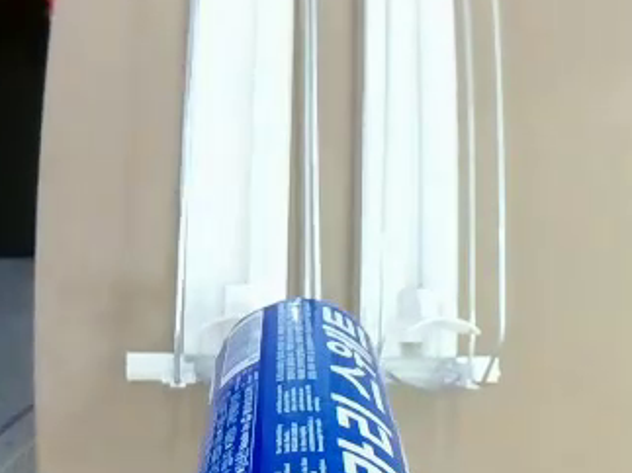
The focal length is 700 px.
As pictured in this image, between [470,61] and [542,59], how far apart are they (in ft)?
0.199

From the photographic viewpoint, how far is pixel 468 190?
1.590ft

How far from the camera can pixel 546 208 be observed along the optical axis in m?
0.494

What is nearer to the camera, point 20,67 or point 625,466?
point 625,466

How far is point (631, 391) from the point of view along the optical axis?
1.610 feet

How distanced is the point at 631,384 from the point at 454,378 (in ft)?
0.524

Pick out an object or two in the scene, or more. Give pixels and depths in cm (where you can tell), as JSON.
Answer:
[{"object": "blue Pocari Sweat can", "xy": [306, 458]}, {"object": "white dispenser", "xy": [247, 135], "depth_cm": 45.9}]

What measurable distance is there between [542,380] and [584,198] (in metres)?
0.138

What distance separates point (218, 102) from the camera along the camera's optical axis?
459 millimetres

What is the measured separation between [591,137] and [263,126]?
24.6cm

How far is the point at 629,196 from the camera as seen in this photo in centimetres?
50.8

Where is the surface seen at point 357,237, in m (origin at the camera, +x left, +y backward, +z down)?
(-0.027, -0.465, 0.000)

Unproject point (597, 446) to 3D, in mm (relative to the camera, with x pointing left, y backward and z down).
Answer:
(-212, -481, 150)

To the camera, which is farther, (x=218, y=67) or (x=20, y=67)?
(x=20, y=67)

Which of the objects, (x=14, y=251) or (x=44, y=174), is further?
(x=14, y=251)

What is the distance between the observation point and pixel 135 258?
1.454ft

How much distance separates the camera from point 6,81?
928mm

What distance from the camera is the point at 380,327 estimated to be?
0.454 m
